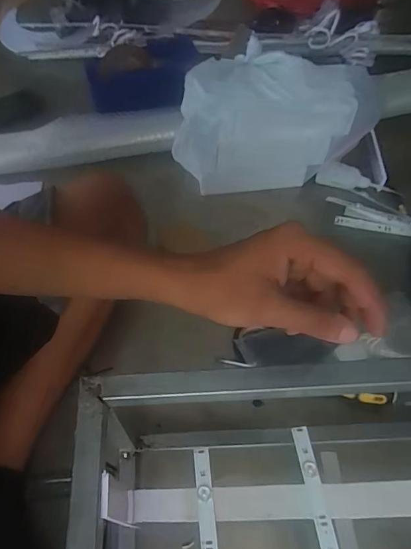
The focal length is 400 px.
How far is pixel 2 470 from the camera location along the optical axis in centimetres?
40.2

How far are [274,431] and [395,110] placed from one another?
57.3 centimetres

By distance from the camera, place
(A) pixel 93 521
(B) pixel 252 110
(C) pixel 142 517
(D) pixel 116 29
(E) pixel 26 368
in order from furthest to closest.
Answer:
1. (D) pixel 116 29
2. (B) pixel 252 110
3. (E) pixel 26 368
4. (C) pixel 142 517
5. (A) pixel 93 521

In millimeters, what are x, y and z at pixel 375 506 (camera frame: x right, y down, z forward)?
(136, 192, 331)

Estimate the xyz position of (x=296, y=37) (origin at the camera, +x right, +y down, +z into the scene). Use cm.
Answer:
(15.9, -43.9, 82.6)

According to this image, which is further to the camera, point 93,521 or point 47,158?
point 47,158

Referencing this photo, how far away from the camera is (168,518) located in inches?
12.80

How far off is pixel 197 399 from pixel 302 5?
966mm

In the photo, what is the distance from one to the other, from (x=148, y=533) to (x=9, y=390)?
8.72 inches

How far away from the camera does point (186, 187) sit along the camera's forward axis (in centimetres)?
72.5

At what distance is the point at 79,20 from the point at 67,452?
928 mm

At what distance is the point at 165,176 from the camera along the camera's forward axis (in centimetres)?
72.5

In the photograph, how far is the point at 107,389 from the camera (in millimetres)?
287

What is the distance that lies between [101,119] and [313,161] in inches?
14.57

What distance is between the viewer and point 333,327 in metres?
0.25

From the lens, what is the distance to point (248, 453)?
0.43 m

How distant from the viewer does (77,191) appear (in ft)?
2.25

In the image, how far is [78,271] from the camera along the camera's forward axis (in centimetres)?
28.5

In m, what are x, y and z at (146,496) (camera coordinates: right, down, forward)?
(-0.054, 0.196, 0.331)

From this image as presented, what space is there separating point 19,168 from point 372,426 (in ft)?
2.26

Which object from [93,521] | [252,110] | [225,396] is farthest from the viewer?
[252,110]

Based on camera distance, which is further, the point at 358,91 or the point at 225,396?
the point at 358,91

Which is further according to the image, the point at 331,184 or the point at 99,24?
the point at 99,24
